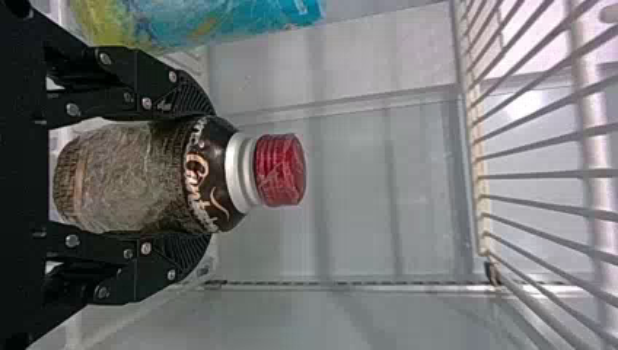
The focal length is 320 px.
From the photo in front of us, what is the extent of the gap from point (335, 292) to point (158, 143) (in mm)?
226

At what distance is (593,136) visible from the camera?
0.427ft

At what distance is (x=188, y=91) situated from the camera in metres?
0.15

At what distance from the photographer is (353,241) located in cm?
34.8

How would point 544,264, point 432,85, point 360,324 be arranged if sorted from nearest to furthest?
point 544,264 < point 360,324 < point 432,85

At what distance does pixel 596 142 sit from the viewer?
5.18 inches

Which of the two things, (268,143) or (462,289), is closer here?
(268,143)

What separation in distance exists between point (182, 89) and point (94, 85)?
0.04 metres

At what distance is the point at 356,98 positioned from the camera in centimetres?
33.6

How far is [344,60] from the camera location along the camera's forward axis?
336mm

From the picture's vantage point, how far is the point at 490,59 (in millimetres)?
271

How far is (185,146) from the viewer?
5.31 inches

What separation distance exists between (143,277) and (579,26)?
0.21 metres

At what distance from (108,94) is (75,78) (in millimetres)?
15

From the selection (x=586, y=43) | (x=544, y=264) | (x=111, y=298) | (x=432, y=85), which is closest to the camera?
(x=111, y=298)

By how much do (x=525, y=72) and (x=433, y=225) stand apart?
0.558 ft

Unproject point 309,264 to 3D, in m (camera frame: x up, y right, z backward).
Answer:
(-0.103, -0.005, -0.356)

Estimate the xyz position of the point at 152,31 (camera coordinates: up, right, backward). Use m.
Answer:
(0.094, -0.106, -0.207)

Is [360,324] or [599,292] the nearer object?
[599,292]

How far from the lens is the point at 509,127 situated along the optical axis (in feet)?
0.70

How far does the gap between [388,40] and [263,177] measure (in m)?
0.26

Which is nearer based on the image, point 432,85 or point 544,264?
point 544,264

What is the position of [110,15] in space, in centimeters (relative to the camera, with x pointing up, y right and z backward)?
(10.2, -13.1, -20.1)
